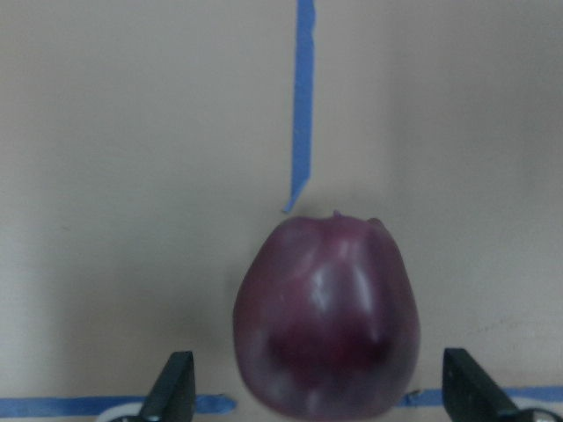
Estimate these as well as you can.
Tell me: the point at (477, 393) or the point at (464, 75), which is nearer the camera?
point at (477, 393)
What's the camera depth reading for the point at (412, 194), in mm? Roughly is fine. Just the number.
215
Can you tell if the point at (537, 31) is more than 100 millimetres away from the camera? Answer yes or no.
yes
